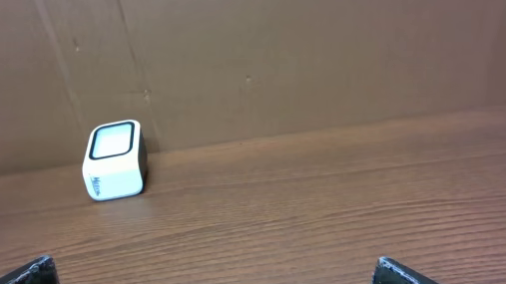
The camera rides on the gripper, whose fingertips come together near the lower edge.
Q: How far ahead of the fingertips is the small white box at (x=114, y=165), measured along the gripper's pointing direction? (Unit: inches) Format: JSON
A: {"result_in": 15}
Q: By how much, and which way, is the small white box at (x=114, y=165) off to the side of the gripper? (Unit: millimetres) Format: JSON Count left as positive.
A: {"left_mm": 152}
